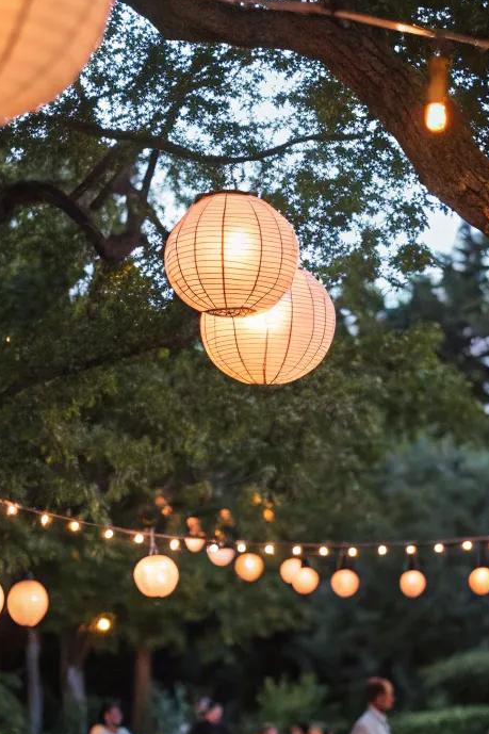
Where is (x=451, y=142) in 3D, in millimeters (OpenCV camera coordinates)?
(742, -803, 5539)

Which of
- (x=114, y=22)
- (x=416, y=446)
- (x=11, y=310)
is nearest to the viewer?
(x=114, y=22)

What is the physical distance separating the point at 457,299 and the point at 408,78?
1384 inches

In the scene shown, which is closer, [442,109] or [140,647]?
[442,109]

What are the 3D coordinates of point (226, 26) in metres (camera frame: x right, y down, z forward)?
(-0.07, -1.34, 6.16)

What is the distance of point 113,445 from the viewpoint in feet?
41.7

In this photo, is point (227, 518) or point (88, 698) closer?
point (227, 518)

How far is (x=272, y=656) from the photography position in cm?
3036

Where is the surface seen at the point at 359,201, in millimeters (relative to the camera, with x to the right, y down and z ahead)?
(769, -1098, 10302)

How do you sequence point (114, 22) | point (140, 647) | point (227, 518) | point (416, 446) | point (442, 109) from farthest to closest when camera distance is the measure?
point (416, 446)
point (140, 647)
point (227, 518)
point (114, 22)
point (442, 109)

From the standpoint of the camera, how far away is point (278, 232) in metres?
5.69

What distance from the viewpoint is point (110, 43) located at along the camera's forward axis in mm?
9788

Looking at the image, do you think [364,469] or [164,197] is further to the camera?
[364,469]

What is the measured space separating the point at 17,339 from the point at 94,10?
7208 mm

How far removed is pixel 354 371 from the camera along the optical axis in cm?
1545

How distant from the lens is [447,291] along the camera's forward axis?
40765mm

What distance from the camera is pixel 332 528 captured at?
25.2 metres

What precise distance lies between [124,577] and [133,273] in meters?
12.5

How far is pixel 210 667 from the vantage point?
3085cm

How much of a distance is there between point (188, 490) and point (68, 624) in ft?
26.4

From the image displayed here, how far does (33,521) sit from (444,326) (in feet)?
83.9

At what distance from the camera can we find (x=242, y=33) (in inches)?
240

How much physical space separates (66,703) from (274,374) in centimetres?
1737
